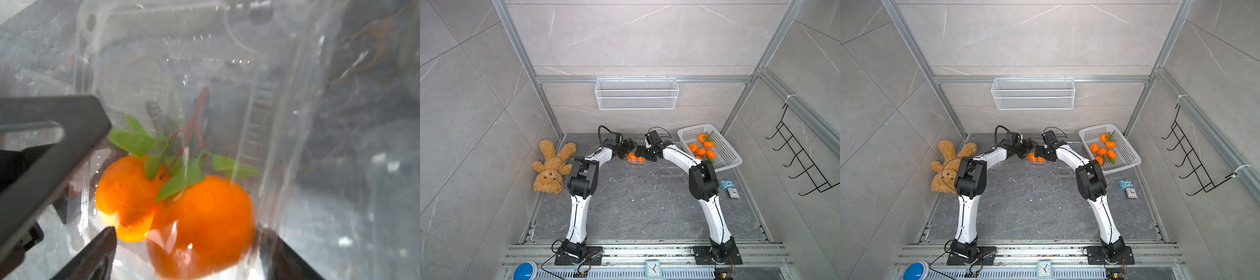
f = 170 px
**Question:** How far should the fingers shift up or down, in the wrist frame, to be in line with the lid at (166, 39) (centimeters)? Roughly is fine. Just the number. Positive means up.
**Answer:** 9

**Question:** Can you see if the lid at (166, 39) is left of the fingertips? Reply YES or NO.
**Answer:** YES

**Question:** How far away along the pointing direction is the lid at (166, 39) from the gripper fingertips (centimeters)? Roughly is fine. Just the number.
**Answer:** 13

